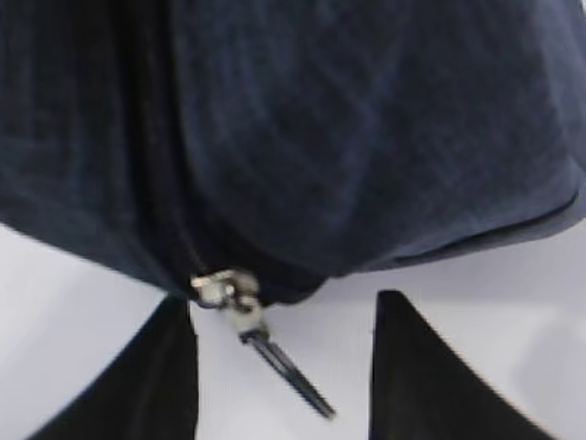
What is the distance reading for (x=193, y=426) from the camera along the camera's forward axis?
0.117 meters

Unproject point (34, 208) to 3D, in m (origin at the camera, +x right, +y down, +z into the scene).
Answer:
(-0.029, -0.001, 0.080)

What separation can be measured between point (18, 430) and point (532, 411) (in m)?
0.160

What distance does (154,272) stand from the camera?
0.084m

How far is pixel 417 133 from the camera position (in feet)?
0.261

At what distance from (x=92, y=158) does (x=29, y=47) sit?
13 millimetres

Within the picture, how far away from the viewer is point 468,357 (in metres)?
0.225

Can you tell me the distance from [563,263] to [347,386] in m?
0.079

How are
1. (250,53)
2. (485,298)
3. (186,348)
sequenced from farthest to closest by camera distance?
(485,298), (186,348), (250,53)

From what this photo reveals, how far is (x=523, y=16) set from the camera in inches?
2.86

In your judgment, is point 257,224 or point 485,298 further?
point 485,298

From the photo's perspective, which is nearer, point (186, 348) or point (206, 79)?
point (206, 79)

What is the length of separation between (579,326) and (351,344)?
0.230ft

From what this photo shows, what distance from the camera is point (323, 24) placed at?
6.6cm

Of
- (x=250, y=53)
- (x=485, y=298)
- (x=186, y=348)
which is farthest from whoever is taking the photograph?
(x=485, y=298)

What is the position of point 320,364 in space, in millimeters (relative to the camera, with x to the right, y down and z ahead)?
(9, 45, 228)

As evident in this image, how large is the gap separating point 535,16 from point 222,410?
180mm

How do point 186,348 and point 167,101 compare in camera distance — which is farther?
point 186,348

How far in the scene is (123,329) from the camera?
236 millimetres

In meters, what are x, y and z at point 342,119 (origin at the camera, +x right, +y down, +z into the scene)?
(0.005, -0.010, 0.073)

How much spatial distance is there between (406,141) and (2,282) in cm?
20.1

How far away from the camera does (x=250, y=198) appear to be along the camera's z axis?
0.078 metres

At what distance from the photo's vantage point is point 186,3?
7.5 cm
